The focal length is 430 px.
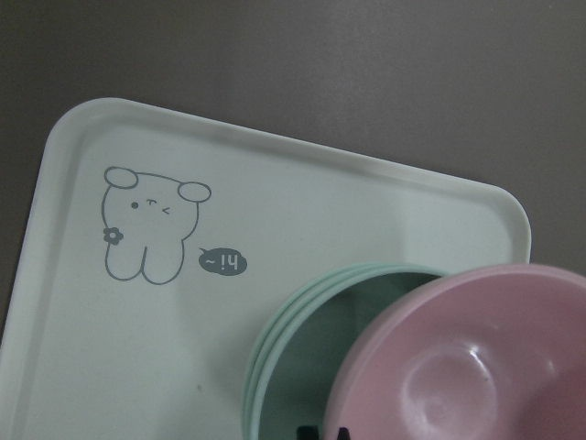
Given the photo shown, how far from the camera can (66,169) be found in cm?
23.2

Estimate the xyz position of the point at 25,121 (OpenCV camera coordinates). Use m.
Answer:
(-0.147, -0.055, 0.232)

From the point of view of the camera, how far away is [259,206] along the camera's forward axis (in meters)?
0.258

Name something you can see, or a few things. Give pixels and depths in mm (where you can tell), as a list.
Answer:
- green bowls (298, 368)
- pink bowl (477, 368): 210 mm

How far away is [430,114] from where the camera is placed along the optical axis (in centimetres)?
29.2

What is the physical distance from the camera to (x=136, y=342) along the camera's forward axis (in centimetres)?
23.7

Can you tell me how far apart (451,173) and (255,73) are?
0.486ft

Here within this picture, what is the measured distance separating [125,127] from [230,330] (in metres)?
0.131

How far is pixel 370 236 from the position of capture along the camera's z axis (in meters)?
0.274

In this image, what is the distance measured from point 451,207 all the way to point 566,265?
103 mm

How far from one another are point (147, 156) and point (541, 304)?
21.4 cm

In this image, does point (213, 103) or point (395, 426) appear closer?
point (395, 426)

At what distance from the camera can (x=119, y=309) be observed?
0.773 feet

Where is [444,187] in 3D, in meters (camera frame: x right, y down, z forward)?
(0.102, -0.024, 0.288)

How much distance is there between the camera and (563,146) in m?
0.317

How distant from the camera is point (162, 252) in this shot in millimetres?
243

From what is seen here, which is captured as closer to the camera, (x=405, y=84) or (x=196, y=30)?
(x=196, y=30)
